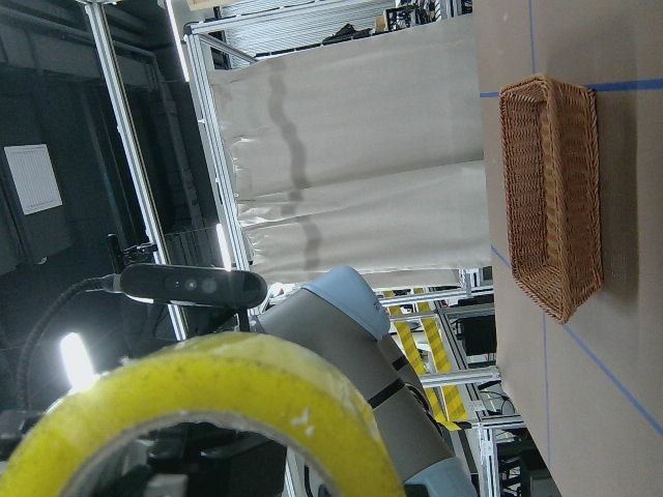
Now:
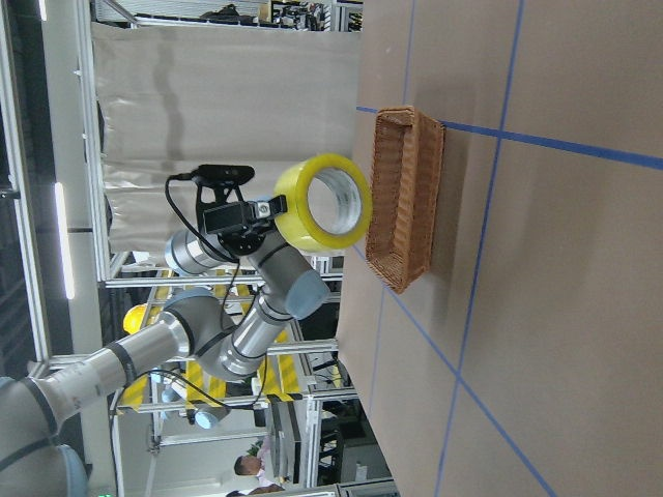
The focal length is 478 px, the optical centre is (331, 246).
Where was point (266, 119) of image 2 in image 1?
[386, 129]
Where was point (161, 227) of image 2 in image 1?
[298, 257]
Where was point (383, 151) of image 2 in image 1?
[516, 140]
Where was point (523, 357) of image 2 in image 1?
out of view
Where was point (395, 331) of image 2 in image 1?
[565, 364]
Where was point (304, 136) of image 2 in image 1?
[429, 138]
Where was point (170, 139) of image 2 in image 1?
[293, 168]
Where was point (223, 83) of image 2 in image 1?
[336, 101]
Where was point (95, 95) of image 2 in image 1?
[220, 139]
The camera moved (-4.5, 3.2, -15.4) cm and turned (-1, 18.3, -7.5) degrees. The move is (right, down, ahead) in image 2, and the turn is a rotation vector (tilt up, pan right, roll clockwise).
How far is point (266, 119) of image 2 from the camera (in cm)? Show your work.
Same point in image 1: (386, 129)
Lens distortion: small
Corrected for the turn = (386, 129) rotated by (1, -18.3, 7.5) degrees = (248, 117)
Disparity in x = 248 − 266 = -18 px
Pixels from centre = 248 − 331 = -83 px
Depth = (focal length × move right − pixels from centre × move ahead) ÷ disparity = (478 × (-4.5) − (-83) × (-15.4)) ÷ (-18) = (-2151 − 1278.2) ÷ (-18) = -3429.2 ÷ (-18) = 190.5 cm
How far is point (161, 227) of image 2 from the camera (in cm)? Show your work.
Same point in image 1: (298, 257)
Lens distortion: small
Corrected for the turn = (298, 257) rotated by (1, -18.3, 7.5) degrees = (135, 234)
Disparity in x = 135 − 161 = -26 px
Pixels from centre = 135 − 331 = -196 px
Depth = (focal length × move right − pixels from centre × move ahead) ÷ disparity = (478 × (-4.5) − (-196) × (-15.4)) ÷ (-26) = (-2151 − 3018.4) ÷ (-26) = -5169.4 ÷ (-26) = 198.8 cm
